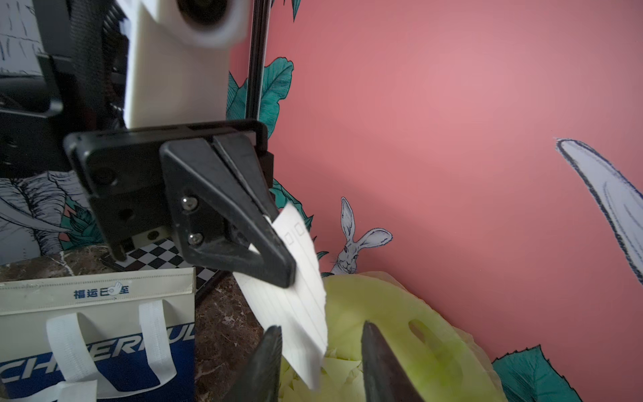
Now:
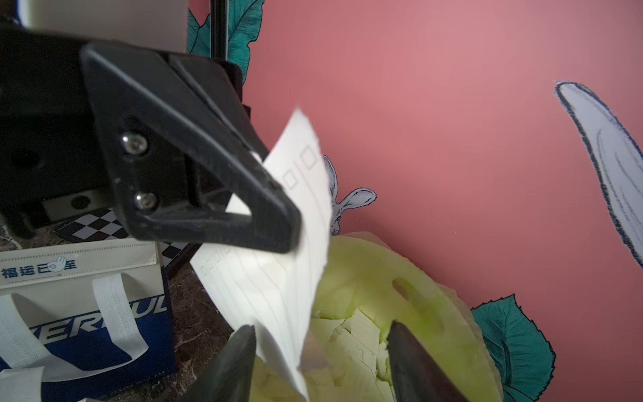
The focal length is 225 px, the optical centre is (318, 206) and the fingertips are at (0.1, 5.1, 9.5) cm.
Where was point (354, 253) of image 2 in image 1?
[369, 291]
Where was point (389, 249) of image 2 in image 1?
[404, 290]
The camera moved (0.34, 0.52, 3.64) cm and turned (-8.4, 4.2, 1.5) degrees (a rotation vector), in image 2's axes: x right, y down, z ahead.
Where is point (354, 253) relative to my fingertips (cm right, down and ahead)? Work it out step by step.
Same point in image 1: (369, 291)
Lens distortion: small
Without the rotation = (369, 291) rotated by (8.4, -4.2, -1.5) degrees = (352, 253)
Disparity in x = 352 - 354 = -2 px, too small to triangulate
Estimated depth ≈ 34.6 cm
Right of the camera ≈ 5.6 cm
Down from the camera ≈ 6.7 cm
Offset = (right, down, depth) - fingertips = (5.6, 6.7, 34.6) - (0.1, 5.1, 9.5) = (5.5, 1.6, 25.1) cm
Would closing now pinch that exact spot? no
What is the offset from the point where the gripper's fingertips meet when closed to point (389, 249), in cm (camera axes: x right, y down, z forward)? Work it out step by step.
Same point in image 1: (404, 290)
Lens distortion: small
Without the rotation = (404, 290) rotated by (8.4, -4.2, -1.5) degrees = (384, 251)
Disparity in x = 384 - 389 = -5 px, too small to triangulate
Estimated depth ≈ 33.5 cm
Right of the camera ≈ 10.6 cm
Down from the camera ≈ 6.0 cm
Offset = (right, down, depth) - fingertips = (10.6, 6.0, 33.5) - (0.1, 5.1, 9.5) = (10.5, 0.9, 24.0) cm
Would closing now pinch that exact spot? no
